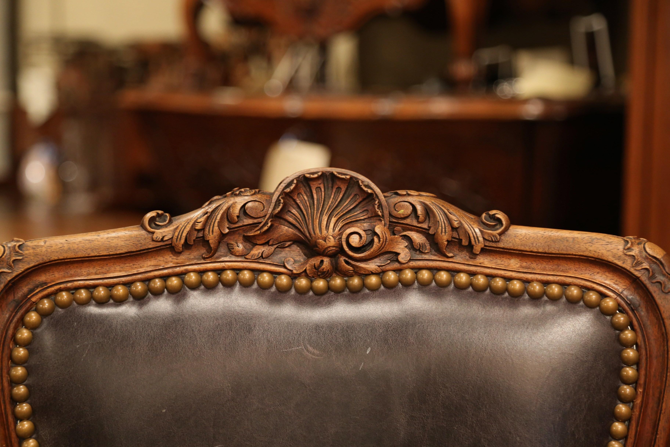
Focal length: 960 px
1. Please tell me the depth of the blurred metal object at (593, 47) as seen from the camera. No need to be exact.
109 in
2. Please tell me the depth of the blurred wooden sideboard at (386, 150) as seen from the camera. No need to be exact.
83 in
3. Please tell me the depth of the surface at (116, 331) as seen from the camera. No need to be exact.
45 in
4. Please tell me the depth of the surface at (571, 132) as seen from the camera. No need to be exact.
78 in
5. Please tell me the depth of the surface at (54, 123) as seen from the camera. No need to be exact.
118 in
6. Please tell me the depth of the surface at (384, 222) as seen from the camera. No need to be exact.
45 in
